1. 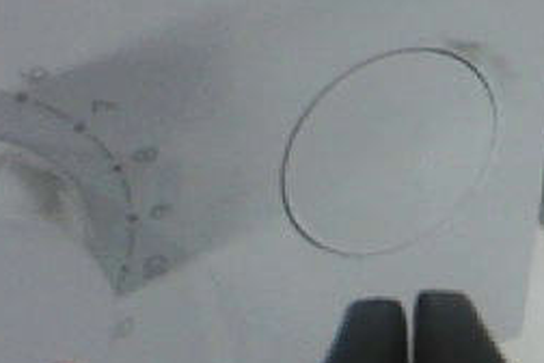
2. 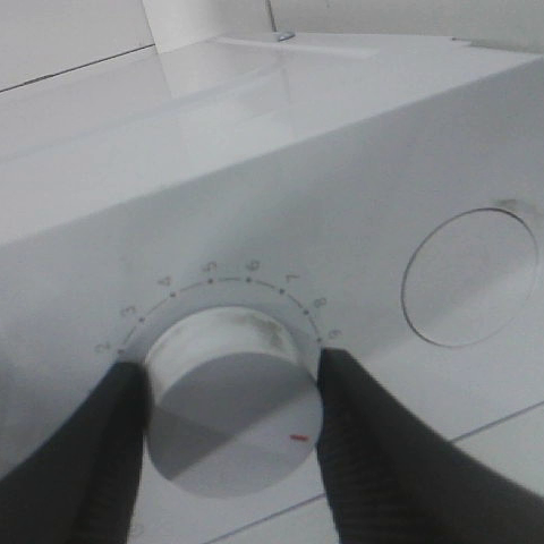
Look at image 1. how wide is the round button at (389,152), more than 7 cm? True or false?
false
